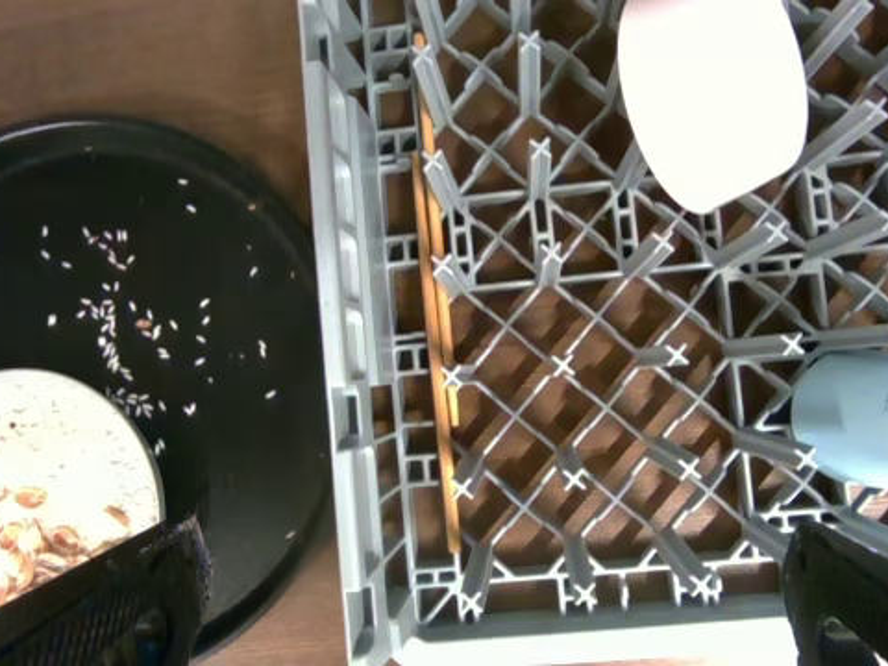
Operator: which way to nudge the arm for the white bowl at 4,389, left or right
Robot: left
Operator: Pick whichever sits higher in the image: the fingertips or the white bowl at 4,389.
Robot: the white bowl at 4,389
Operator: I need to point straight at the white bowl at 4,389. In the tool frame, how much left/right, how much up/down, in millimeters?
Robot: left by 315 and down by 123
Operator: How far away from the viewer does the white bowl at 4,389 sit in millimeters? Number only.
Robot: 386
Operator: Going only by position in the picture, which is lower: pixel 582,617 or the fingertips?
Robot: pixel 582,617
